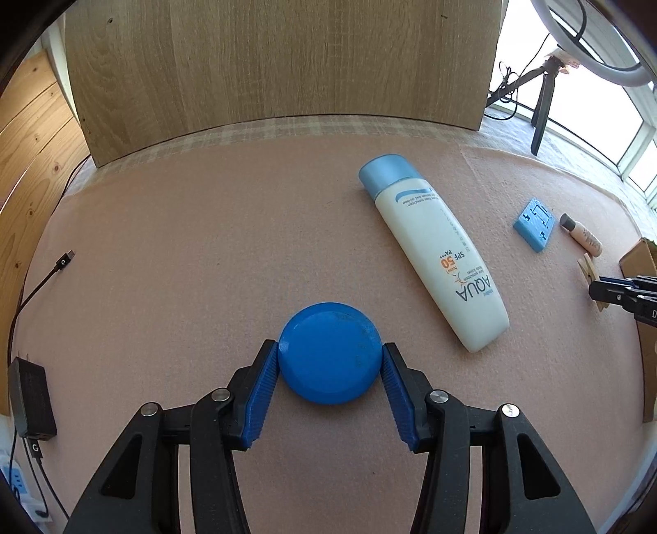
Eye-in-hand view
Operator: the point at <537, 281> or the point at <334, 455> nearer to camera
Robot: point at <334, 455>
Operator: Which has more distance from the camera: the point at <375, 494> or the point at <423, 225>?
Robot: point at <423, 225>
Operator: In this picture, how far from the camera is the point at <414, 440> (inches)? Digits only.
Robot: 2.4
Operator: I'd like the distance from the camera to the point at <286, 390>. Measure in inches. Digits only.
Robot: 4.9
Operator: distance from camera to the point at <284, 422> (inches)? Digits only.
Robot: 4.5
Operator: How far do you reckon the point at <537, 281> is from the point at <284, 422> (inches)? Digits only.
Robot: 8.4
Operator: Taking depth into account, what's the distance between the point at <423, 225> and the point at <414, 440> (inches)? Digits only.
Robot: 4.7
